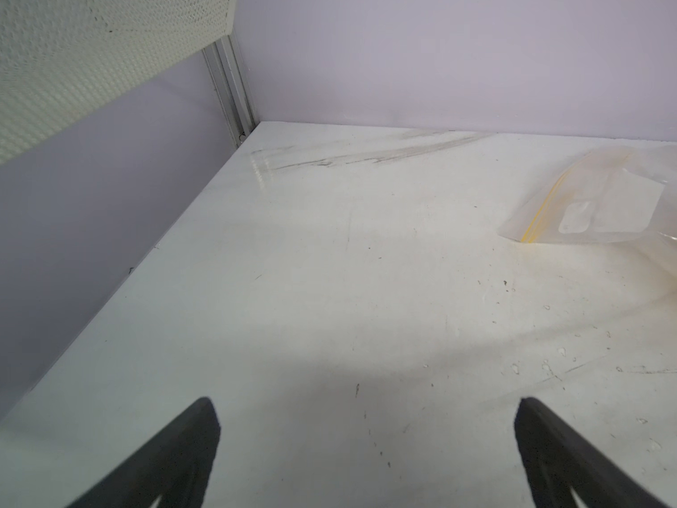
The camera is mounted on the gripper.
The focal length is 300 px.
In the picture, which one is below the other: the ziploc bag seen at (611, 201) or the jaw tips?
the jaw tips

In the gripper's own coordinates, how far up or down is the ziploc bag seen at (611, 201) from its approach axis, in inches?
up 0.8 in

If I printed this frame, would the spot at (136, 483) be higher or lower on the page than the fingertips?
lower

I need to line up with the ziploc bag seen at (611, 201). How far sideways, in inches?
right 6.3 in

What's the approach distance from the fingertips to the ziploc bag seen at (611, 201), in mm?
130 mm

